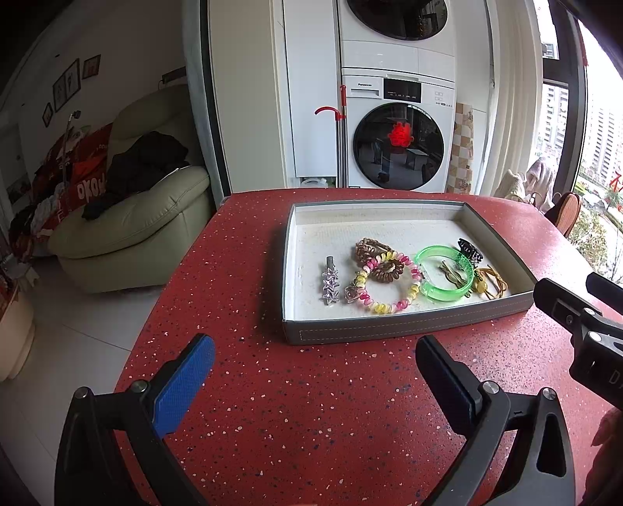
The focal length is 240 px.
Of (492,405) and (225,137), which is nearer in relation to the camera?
(492,405)

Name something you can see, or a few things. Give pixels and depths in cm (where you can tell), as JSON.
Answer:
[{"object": "pink-and-yellow coil bracelet", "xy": [390, 308]}, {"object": "red speckled table", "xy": [304, 420], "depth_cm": 15.4}, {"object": "grey tray", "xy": [404, 330], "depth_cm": 19.7}, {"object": "silver star hair clip", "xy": [330, 286], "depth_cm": 24.8}, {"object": "green bangle", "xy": [428, 283]}, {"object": "cream sofa", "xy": [129, 230], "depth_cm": 71.7}]

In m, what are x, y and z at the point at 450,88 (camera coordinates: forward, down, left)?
(0.812, -0.899, -0.689)

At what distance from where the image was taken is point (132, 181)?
81.7 cm

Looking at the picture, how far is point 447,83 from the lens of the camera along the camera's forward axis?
79.7 cm

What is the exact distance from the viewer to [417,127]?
988 millimetres

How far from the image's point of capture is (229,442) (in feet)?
0.45

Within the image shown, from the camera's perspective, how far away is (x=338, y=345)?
205 mm

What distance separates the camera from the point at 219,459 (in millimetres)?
126

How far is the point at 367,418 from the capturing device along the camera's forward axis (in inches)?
5.95

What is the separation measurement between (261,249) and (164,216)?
61.6cm

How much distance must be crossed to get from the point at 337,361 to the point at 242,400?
86 mm

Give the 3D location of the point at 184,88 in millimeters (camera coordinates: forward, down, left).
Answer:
(972, -1051, 766)

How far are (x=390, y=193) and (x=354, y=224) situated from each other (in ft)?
0.53

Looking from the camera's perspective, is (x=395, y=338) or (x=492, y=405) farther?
(x=395, y=338)

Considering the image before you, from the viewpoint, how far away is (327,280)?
256 mm

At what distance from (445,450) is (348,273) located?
207 mm

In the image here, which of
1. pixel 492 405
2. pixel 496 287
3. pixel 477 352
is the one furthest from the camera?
pixel 496 287
